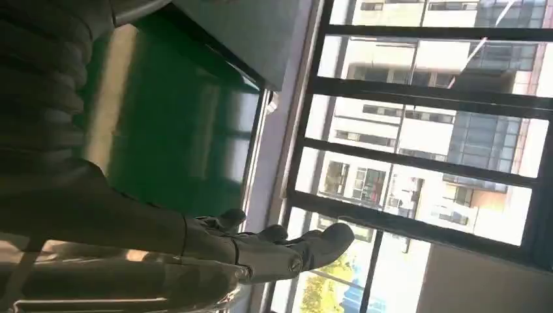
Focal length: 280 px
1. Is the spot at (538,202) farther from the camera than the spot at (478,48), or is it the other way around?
The spot at (478,48).
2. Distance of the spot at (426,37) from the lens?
2.28 meters.
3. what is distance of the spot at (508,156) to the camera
1.90 meters.
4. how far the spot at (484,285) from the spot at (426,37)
1.86 meters.
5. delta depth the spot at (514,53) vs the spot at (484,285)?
0.30 meters.
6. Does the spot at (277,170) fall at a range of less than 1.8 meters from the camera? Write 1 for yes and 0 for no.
0
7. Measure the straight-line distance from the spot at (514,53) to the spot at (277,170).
1.92 meters.
